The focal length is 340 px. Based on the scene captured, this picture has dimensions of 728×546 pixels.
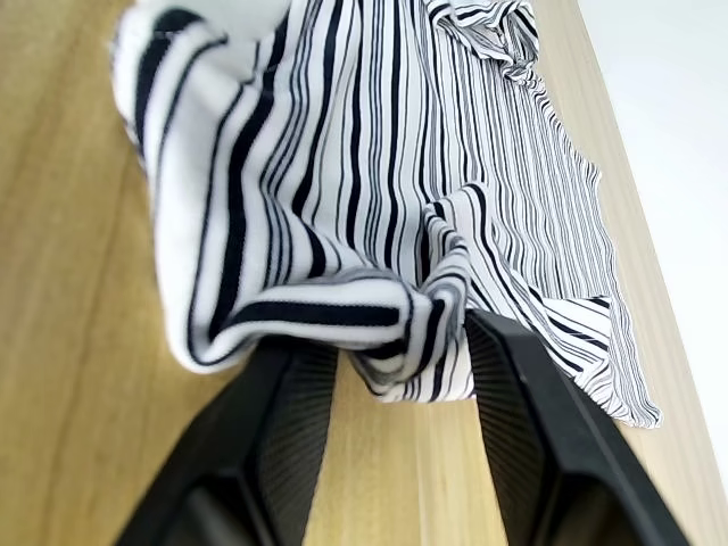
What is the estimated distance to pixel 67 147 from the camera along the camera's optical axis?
0.090m

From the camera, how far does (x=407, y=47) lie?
0.184 meters

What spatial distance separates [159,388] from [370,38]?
0.171 metres

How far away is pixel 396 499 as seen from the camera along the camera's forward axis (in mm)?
125

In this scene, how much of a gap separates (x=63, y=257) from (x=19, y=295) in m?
0.012

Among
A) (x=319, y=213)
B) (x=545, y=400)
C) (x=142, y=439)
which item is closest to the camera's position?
(x=545, y=400)

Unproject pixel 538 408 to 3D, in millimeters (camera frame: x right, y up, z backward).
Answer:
(30, -20, -61)

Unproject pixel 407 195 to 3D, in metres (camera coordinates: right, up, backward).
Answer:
(0.017, 0.042, -0.150)

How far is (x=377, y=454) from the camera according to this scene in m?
0.124

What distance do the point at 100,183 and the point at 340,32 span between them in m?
0.116

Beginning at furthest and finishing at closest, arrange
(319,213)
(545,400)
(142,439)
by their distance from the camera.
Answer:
1. (319,213)
2. (142,439)
3. (545,400)

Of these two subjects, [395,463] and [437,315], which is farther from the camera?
[395,463]

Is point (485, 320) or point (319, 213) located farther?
point (319, 213)

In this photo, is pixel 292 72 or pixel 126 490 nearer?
pixel 126 490

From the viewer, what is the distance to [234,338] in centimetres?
7.2

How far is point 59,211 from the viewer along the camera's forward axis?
86 millimetres

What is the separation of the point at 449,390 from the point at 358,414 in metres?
0.034

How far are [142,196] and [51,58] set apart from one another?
0.145 feet

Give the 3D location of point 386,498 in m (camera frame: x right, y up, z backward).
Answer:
(0.006, -0.073, -0.123)

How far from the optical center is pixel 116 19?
0.105m

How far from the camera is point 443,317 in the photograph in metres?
0.084

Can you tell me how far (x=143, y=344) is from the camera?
8.8 centimetres
